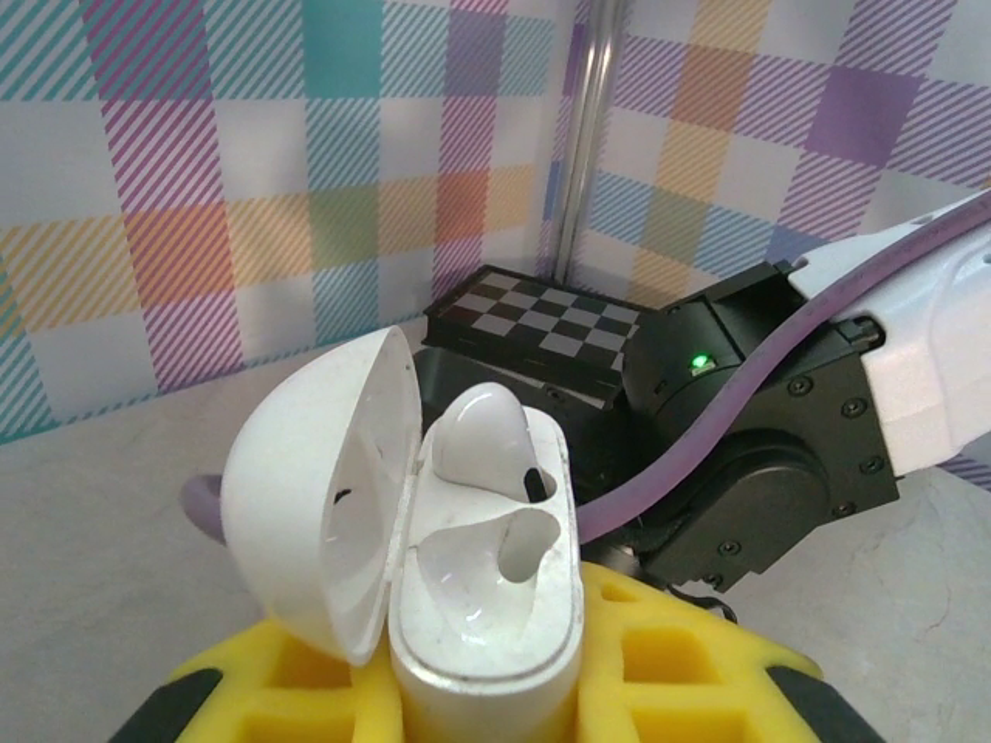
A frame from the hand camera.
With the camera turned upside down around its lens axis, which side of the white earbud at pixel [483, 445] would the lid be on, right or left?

right

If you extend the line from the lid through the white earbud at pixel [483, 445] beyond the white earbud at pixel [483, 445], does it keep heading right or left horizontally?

right

